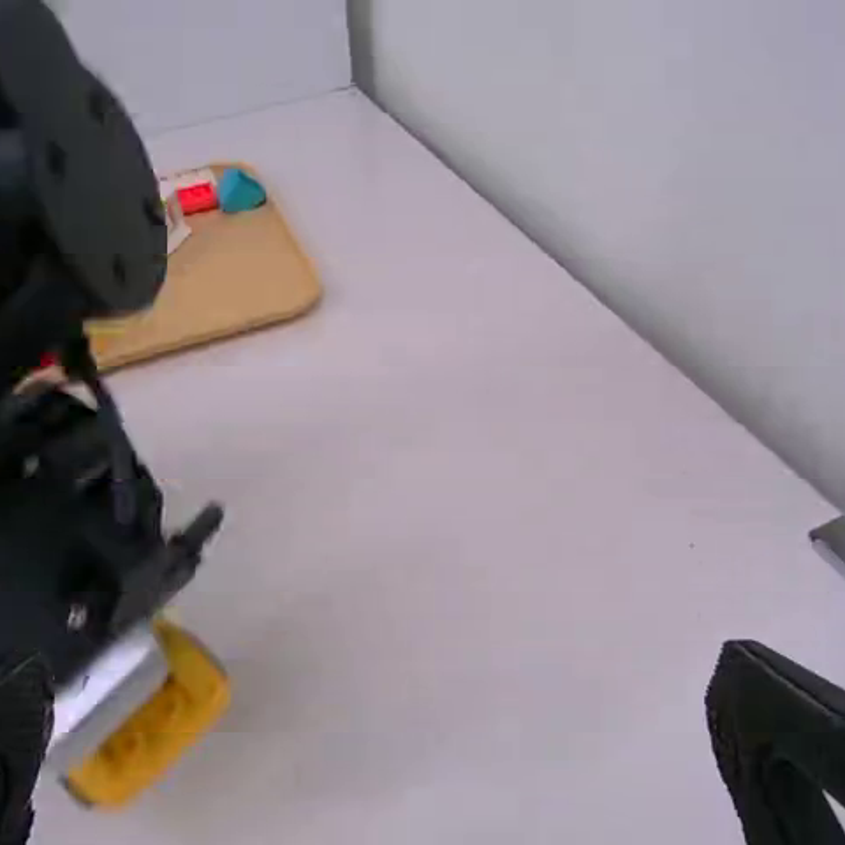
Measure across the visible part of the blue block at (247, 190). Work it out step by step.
Physical size ~ 4.1 cm
Edges: (219, 190), (264, 190)
Apparent size = 264 - 219 = 45 px
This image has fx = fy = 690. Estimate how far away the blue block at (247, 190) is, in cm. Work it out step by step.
Depth = focal length * physical size / apparent size = 690 * 4.1 / 45 = 62.9 cm
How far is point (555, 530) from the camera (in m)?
0.379
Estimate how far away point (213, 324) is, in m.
0.519
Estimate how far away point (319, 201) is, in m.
0.647
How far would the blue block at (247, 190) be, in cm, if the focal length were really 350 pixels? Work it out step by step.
Depth = focal length * physical size / apparent size = 350 * 4.1 / 45 = 31.9 cm
